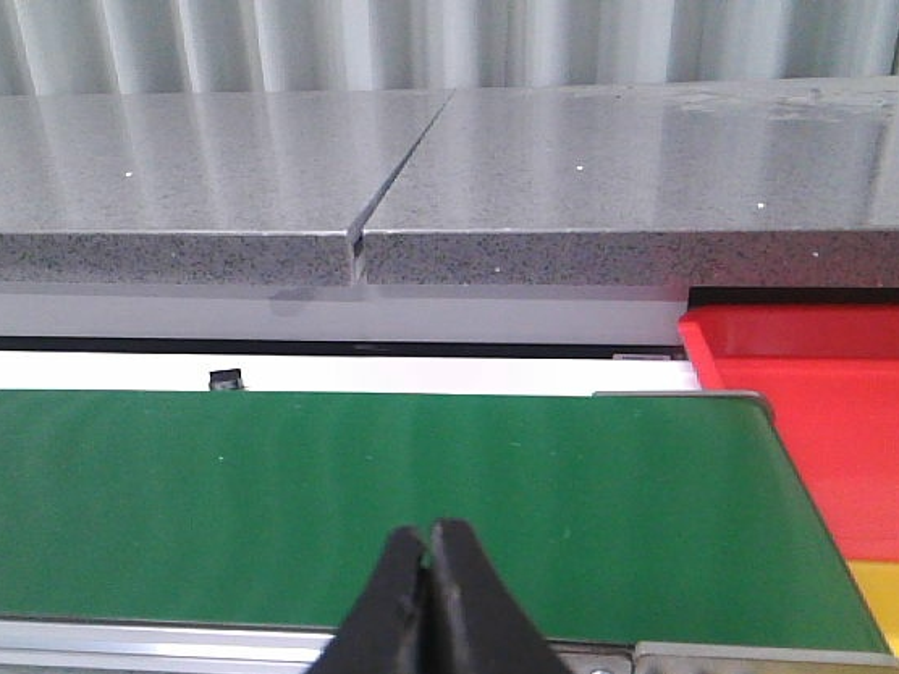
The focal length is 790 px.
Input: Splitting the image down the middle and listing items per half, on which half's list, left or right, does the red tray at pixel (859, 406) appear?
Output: right
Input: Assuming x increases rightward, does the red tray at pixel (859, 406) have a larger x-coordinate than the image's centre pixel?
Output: yes
